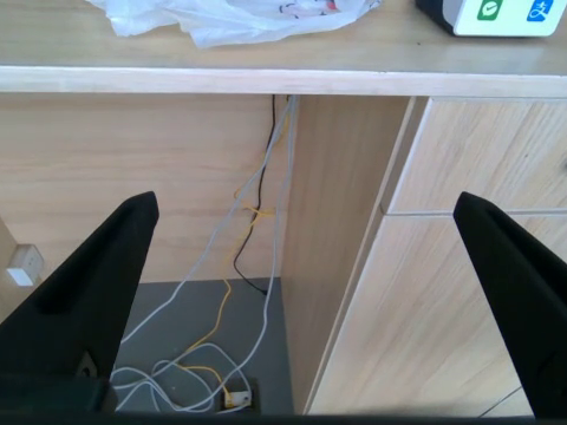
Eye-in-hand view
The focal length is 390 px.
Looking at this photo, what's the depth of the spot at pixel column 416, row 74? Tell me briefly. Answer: 11.4 in or so.
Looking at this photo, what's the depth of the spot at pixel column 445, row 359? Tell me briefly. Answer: 26.1 in or so.
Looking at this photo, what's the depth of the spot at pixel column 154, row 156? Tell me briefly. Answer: 33.8 in or so.
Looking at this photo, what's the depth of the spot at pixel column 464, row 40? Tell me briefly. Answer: 12.9 in or so.
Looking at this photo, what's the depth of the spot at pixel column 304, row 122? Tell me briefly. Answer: 28.9 in or so.
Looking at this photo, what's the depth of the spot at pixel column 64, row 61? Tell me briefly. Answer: 10.3 in or so.
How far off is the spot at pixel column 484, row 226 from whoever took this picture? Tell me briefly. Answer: It's 4.5 in away.
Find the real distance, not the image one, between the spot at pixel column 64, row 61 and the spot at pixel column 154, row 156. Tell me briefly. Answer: ~24.1 in
